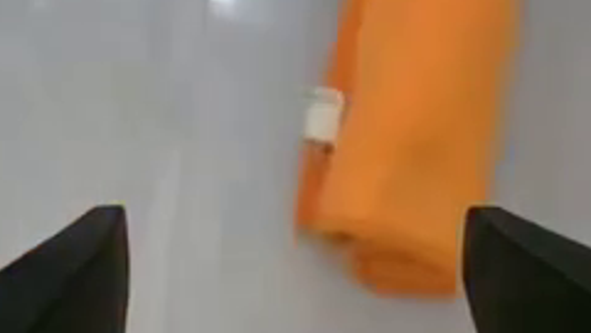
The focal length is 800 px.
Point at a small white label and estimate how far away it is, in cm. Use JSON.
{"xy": [326, 107], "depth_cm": 29.3}
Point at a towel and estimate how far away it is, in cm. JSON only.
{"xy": [397, 181], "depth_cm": 26.7}
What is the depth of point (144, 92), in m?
0.34
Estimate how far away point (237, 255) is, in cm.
31.2
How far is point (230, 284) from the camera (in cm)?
30.9
